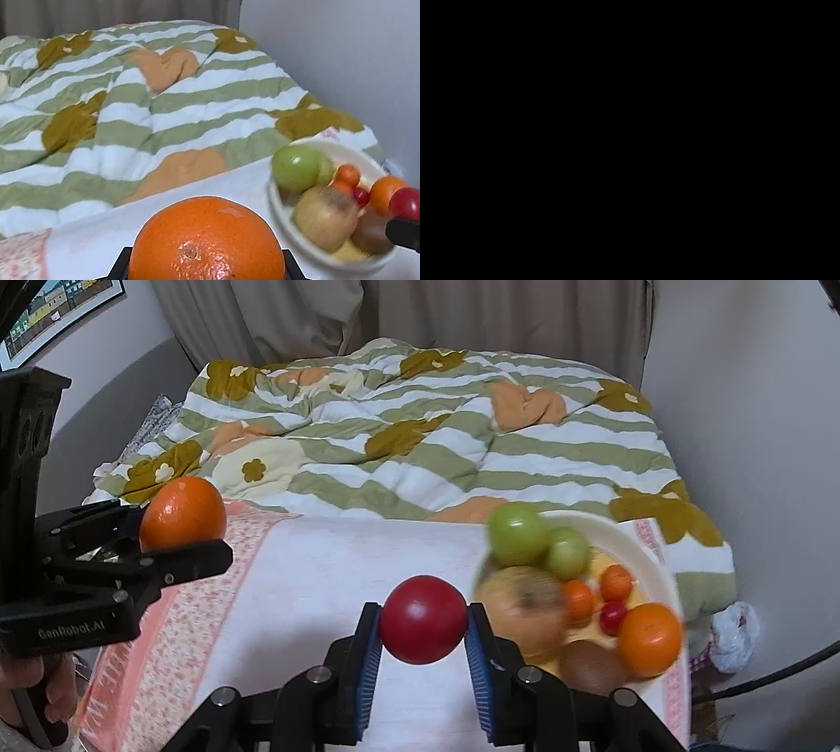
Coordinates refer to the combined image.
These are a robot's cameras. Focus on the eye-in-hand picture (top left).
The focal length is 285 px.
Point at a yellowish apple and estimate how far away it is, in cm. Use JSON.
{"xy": [325, 217], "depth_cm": 26.5}
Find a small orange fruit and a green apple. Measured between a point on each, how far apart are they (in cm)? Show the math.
Small orange fruit: pixel (385, 188), depth ≈ 30.8 cm
Green apple: pixel (295, 168), depth ≈ 29.4 cm
Gap in the image plane ≈ 13.2 cm
Depth gap = 30.8 − 29.4 = 1.4 cm
Distance = √(gap in the image plane² + depth gap²) = √(13.2² + 1.4²) = 13.3 cm
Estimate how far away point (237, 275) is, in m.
0.080
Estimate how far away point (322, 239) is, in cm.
26.9
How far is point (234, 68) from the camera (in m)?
0.867
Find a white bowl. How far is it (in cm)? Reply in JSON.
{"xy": [283, 217], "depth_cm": 29.6}
